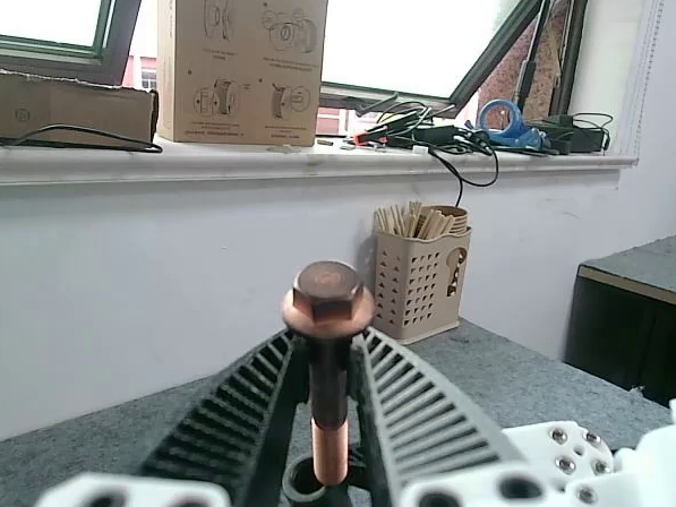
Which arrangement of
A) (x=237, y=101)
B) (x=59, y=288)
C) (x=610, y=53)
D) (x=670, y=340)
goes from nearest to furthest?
(x=59, y=288), (x=237, y=101), (x=610, y=53), (x=670, y=340)

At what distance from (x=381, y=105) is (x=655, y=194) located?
60.4cm

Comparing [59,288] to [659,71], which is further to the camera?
[659,71]

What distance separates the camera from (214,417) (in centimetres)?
9.6

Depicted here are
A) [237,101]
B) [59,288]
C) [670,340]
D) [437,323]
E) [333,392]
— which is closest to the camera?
[333,392]

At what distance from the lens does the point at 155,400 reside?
0.54 metres

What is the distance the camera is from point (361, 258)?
66.2 cm

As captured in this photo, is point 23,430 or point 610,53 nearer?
point 23,430

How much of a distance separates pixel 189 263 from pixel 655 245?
3.395 ft

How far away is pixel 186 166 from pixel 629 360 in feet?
3.04

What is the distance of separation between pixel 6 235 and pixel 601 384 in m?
0.63

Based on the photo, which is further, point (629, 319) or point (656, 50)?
point (629, 319)

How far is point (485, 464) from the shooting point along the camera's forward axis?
0.269ft

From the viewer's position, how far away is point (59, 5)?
0.59 m

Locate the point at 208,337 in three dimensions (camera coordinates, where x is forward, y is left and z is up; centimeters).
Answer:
(56.6, 14.2, -9.3)

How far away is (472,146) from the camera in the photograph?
0.66 m

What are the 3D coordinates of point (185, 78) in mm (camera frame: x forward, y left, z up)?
(488, 144, 165)

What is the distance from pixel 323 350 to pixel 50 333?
0.43 metres

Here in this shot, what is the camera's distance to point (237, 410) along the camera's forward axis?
99mm

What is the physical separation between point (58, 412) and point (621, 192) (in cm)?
95.4

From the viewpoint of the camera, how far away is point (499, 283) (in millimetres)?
814

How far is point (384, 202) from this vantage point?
0.65 meters

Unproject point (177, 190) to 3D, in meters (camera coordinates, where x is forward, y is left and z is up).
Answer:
(0.490, 0.153, 0.060)
